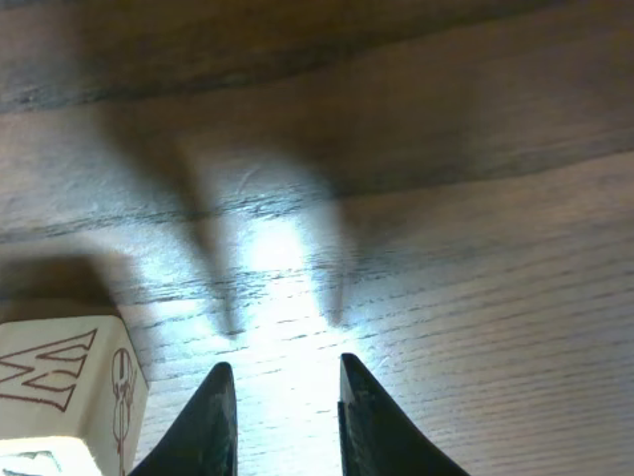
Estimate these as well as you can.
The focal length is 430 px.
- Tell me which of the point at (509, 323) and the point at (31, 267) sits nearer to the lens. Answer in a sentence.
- The point at (31, 267) is the nearer one.
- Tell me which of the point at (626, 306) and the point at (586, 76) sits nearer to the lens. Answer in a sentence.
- The point at (586, 76) is the nearer one.
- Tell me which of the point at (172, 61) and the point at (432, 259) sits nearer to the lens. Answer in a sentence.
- The point at (172, 61) is the nearer one.
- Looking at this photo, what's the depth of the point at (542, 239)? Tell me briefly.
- Somewhere near 3.8 inches.
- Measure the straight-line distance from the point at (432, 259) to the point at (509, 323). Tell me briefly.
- roughly 1.2 inches
